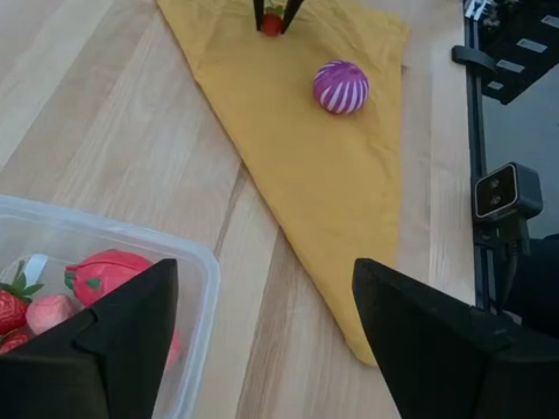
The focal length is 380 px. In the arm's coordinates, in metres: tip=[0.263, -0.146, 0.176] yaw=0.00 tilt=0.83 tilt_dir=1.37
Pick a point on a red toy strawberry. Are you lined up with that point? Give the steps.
Red toy strawberry: at (271, 33)
Going straight down, the gripper lands at: (206, 340)
Offset right in the image ≈ 0.069 m
Offset up in the image ≈ 0.333 m
Image right, in the arm's axes = (cos(yaw), sin(yaw)) = (cos(0.00), sin(0.00)) = (1.000, 0.000)
Image up, in the arm's axes = (-sin(yaw), cos(yaw)) = (0.000, 1.000)
Move = offset right × image right + offset up × image up = 0.069 × (1.000, 0.000) + 0.333 × (0.000, 1.000) = (0.069, 0.333) m
Target = tip + move = (0.263, -0.146) + (0.069, 0.333) = (0.332, 0.187) m
Distance to move = √(0.069² + 0.333²) = 0.340 m
Lined up (within 0.02 m)? 0.340 ≥ 0.02, so no
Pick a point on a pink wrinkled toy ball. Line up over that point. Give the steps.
Pink wrinkled toy ball: at (341, 83)
Going straight down, the gripper lands at: (206, 340)
Offset right in the image ≈ 0.125 m
Offset up in the image ≈ 0.239 m
Image right, in the arm's axes = (cos(yaw), sin(yaw)) = (cos(0.00), sin(0.00)) = (1.000, 0.000)
Image up, in the arm's axes = (-sin(yaw), cos(yaw)) = (0.000, 1.000)
Move = offset right × image right + offset up × image up = 0.125 × (1.000, 0.000) + 0.239 × (0.000, 1.000) = (0.125, 0.239) m
Target = tip + move = (0.263, -0.146) + (0.125, 0.239) = (0.388, 0.093) m
Distance to move = √(0.125² + 0.239²) = 0.270 m
Already lined up (within 0.02 m)? 0.270 ≥ 0.02, so no
